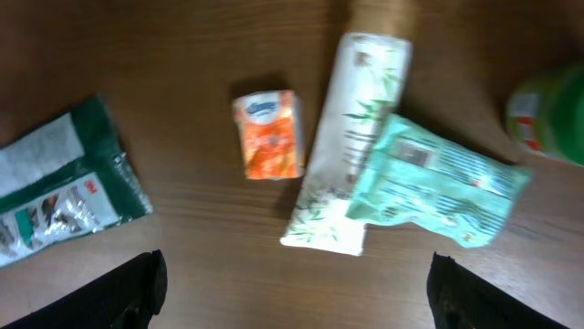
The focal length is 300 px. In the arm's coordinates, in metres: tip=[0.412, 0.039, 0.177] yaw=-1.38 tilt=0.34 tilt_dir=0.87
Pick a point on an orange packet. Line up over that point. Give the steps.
Orange packet: pixel (266, 110)
Going straight down, the gripper lands at: (331, 176)
Offset right in the image ≈ -0.055 m
Offset up in the image ≈ 0.052 m
Image right, in the arm's axes = (cos(yaw), sin(yaw)) = (cos(-1.38), sin(-1.38)) = (0.190, -0.982)
Image up, in the arm's axes = (-sin(yaw), cos(yaw)) = (0.982, 0.190)
Move = offset right × image right + offset up × image up = -0.055 × (0.190, -0.982) + 0.052 × (0.982, 0.190) = (0.041, 0.064) m
Target = tip + move = (0.412, 0.039) + (0.041, 0.064) = (0.453, 0.103) m
Length of the move = √(0.041² + 0.064²) = 0.076 m
Lined up already (within 0.02 m)? 0.076 ≥ 0.02, so no
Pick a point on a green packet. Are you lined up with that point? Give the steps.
Green packet: pixel (431, 184)
Going straight down, the gripper lands at: (331, 176)
Offset right in the image ≈ 0.071 m
Offset up in the image ≈ 0.002 m
Image right, in the arm's axes = (cos(yaw), sin(yaw)) = (cos(-1.38), sin(-1.38)) = (0.190, -0.982)
Image up, in the arm's axes = (-sin(yaw), cos(yaw)) = (0.982, 0.190)
Move = offset right × image right + offset up × image up = 0.071 × (0.190, -0.982) + 0.002 × (0.982, 0.190) = (0.015, -0.069) m
Target = tip + move = (0.412, 0.039) + (0.015, -0.069) = (0.427, -0.030) m
Length of the move = √(0.015² + (-0.069)²) = 0.071 m
Lined up (within 0.02 m)? 0.071 ≥ 0.02, so no
